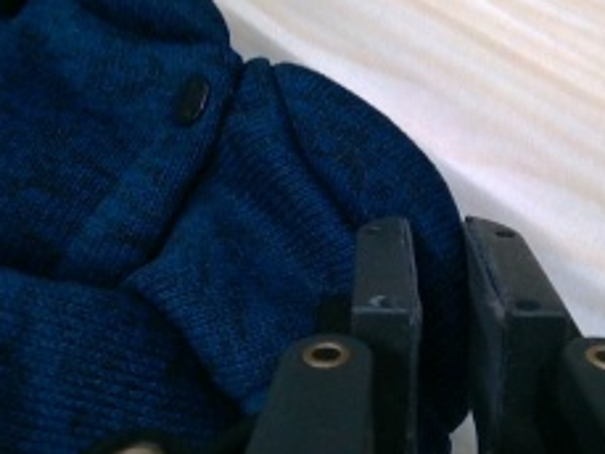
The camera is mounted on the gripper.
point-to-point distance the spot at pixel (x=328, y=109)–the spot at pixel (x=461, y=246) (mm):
37
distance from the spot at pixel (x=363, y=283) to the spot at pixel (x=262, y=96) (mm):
56
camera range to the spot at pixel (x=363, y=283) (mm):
78
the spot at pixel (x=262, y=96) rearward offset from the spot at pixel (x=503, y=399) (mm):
47
